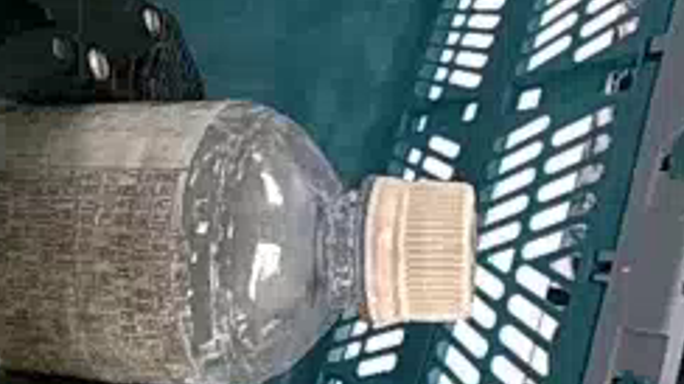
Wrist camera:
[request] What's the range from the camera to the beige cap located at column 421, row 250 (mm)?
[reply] 137 millimeters.
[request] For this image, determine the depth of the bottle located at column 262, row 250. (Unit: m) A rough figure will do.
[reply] Looks like 0.13 meters.
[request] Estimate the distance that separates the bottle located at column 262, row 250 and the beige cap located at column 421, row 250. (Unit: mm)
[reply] 35 millimeters
